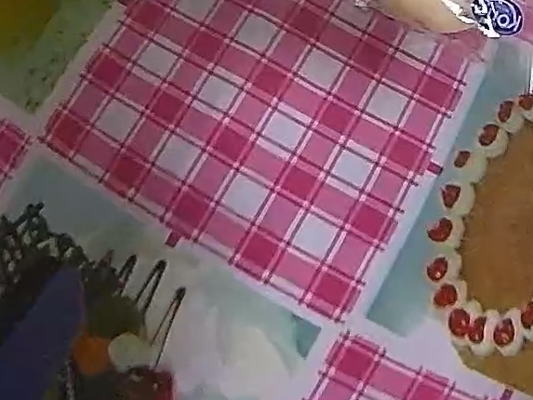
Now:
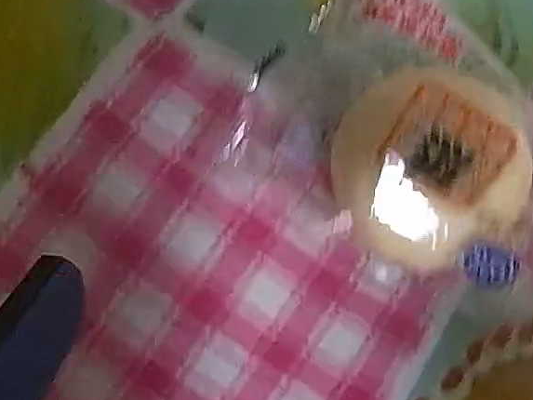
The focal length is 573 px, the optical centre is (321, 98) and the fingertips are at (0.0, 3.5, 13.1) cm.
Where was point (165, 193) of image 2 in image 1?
[232, 3]
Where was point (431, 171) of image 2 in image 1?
out of view
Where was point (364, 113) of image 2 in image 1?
out of view
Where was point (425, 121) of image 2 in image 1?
out of view
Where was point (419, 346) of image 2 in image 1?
[456, 104]
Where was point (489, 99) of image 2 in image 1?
out of view
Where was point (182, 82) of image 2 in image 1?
out of view
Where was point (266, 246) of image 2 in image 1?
[317, 32]
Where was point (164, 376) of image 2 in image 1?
[239, 142]
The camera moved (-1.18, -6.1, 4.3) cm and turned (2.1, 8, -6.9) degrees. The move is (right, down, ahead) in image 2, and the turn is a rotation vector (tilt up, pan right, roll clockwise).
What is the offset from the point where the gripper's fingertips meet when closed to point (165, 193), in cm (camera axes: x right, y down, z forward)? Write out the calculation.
Match in image 1: (232, 3)
Lens distortion: small
Corrected for the turn = (232, 3) rotated by (-2.1, -8, 6.9) degrees = (160, 7)
Disparity in y = 7 - 193 = -186 px
Pixels from centre = 7 - 98 = -91 px
Depth = (focal length * move down - pixels from centre * move ahead) / disparity = (573 * (-6.1) - (-91) * 4.3) / (-186) = (-3495.3 - (-391.3)) / (-186) = -3104 / (-186) = 16.7 cm
Right of the camera ≈ -4.7 cm
Down from the camera ≈ 2.9 cm
Offset = (right, down, depth) - fingertips = (-4.7, 2.9, 16.7) - (0.0, 3.5, 13.1) = (-4.7, -0.6, 3.6) cm
Would closing now pinch that exact spot? no
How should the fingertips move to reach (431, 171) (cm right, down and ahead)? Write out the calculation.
Match in image 1: out of view, so can't triangulate
Depth by eye ≈ 13.6 cm
Right of the camera = (x - centre x) * depth / focal length = (431 - 321) * 13.6 / 573 = 2.6 cm
Down from the camera = (y - centre y) * depth / focal length = (171 - 98) * 13.6 / 573 = 1.7 cm
Offset = (right, down, depth) - fingertips = (2.6, 1.7, 13.6) - (0.0, 3.5, 13.1) = (2.6, -1.8, 0.5) cm
Would closing now pinch that exact spot? maybe
